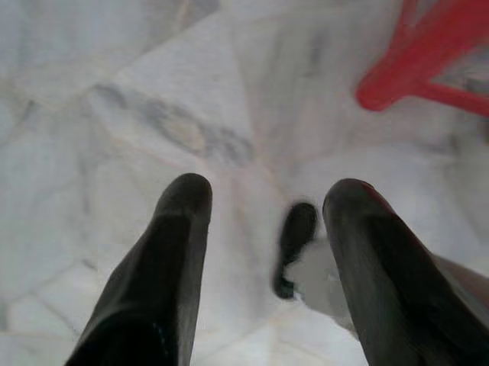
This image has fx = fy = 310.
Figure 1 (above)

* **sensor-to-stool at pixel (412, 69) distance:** 46.8 cm
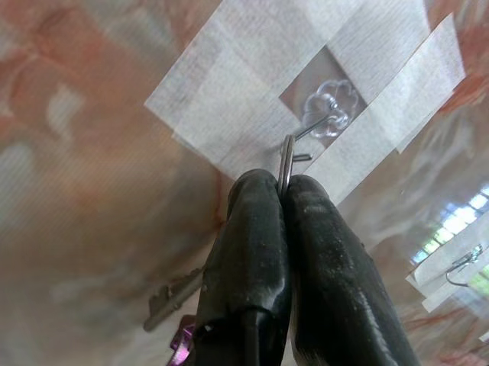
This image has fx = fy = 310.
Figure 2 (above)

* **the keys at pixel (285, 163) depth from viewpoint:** 10.9 cm
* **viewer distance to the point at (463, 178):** 18.1 cm
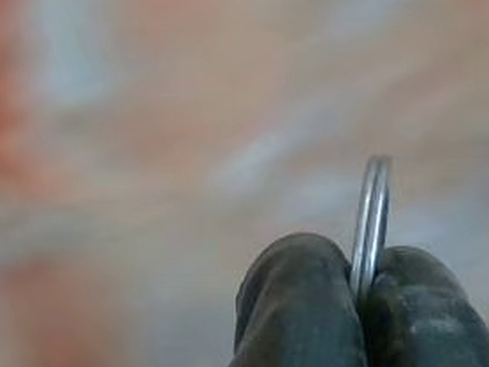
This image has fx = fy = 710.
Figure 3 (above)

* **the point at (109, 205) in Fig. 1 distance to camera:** 66.8 cm
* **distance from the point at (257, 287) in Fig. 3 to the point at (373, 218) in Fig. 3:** 3.3 cm
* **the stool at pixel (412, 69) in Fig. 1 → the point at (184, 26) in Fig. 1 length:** 47.7 cm
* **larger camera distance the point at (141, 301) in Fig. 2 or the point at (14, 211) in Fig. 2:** the point at (141, 301) in Fig. 2
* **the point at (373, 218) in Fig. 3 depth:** 10.8 cm
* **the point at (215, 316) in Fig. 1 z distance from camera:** 64.6 cm
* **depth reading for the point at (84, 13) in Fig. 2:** 8.0 cm
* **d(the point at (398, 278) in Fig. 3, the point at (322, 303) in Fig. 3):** 1.2 cm
